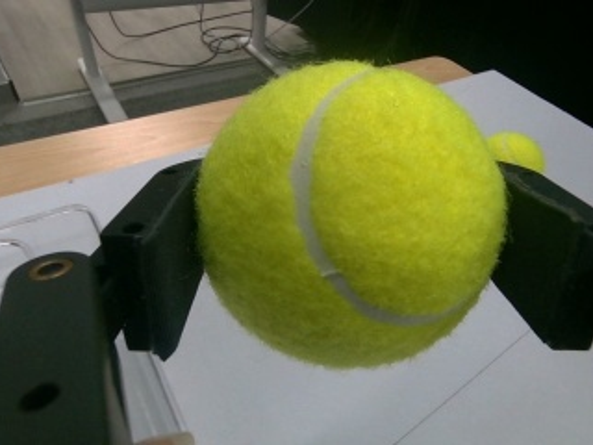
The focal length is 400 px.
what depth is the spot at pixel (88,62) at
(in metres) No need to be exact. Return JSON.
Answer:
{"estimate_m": 1.64}
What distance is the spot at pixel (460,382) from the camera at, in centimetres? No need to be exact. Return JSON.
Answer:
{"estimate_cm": 25}
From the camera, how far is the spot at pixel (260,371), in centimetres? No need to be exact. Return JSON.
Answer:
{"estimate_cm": 25}
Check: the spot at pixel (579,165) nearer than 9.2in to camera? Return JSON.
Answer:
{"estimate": false}
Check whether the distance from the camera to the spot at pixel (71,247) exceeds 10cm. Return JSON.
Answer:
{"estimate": true}
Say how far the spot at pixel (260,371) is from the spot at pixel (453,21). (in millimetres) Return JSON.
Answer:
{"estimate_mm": 1386}
